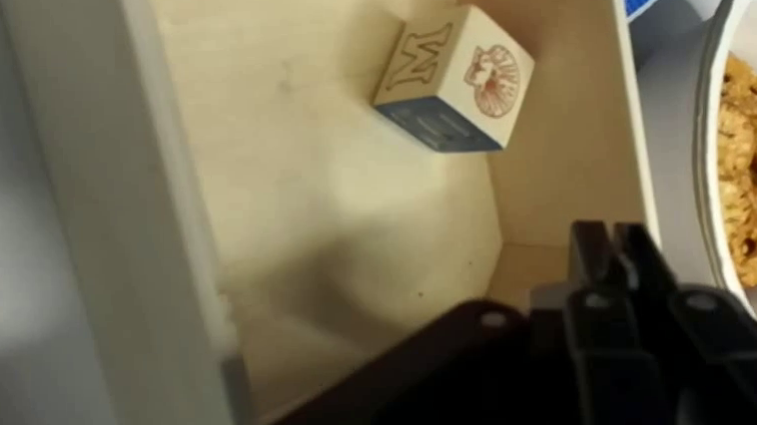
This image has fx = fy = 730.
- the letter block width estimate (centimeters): 4
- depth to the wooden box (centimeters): 11
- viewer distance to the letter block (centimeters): 19
